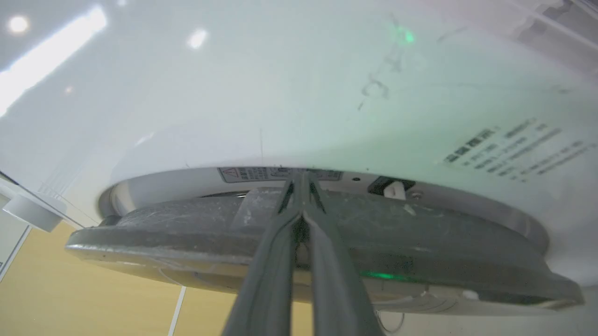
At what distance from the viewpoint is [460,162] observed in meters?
0.09

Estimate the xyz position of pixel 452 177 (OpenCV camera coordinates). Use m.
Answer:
(0.070, 0.005, 0.103)

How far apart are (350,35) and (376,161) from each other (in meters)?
0.06

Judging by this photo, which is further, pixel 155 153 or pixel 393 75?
pixel 155 153

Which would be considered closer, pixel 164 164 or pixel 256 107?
pixel 256 107

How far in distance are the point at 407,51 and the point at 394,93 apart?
0.01 meters

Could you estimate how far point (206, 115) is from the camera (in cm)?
8.7

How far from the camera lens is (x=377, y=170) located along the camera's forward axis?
10.4cm

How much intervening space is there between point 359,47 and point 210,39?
0.04 meters

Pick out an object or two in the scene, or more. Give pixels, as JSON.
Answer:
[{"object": "washing machine door", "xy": [177, 228]}]

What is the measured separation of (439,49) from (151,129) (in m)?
0.11

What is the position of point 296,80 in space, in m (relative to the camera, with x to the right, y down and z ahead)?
(0.000, -0.027, 0.073)

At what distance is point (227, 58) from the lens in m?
0.07

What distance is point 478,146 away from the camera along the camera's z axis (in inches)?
3.34

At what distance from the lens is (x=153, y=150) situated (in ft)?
0.35

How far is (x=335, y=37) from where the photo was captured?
0.06 m

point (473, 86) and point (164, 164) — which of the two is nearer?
point (473, 86)

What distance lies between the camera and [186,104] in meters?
0.08
